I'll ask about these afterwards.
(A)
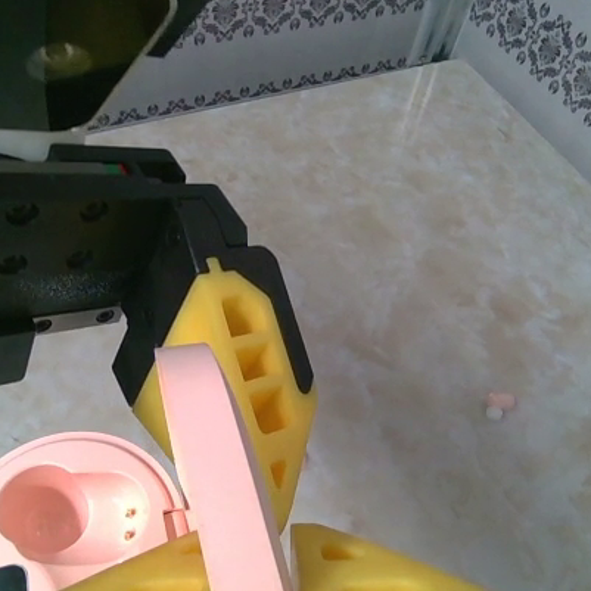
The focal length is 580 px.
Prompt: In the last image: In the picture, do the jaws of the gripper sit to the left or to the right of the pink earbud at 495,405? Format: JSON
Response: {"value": "left"}

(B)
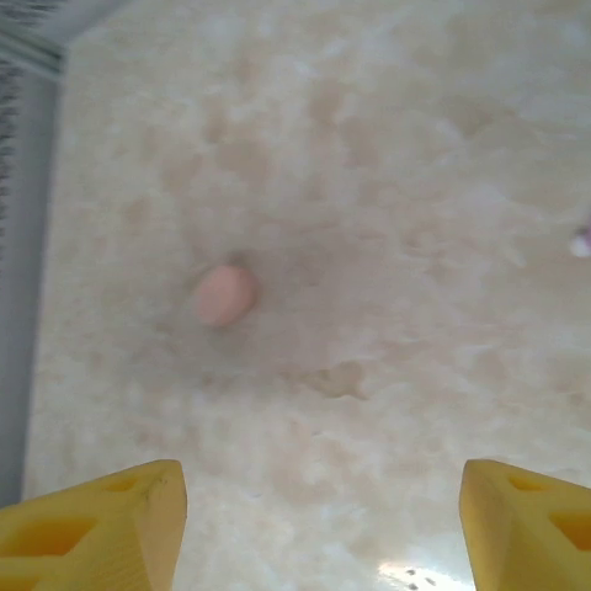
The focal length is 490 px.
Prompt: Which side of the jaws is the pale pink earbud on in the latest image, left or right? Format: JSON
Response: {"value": "left"}

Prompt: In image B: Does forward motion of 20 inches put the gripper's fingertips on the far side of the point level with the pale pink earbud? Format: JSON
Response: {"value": true}

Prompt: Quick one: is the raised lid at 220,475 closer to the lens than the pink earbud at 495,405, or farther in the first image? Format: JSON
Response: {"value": "closer"}

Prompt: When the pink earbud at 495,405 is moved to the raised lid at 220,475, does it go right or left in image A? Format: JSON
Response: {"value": "left"}

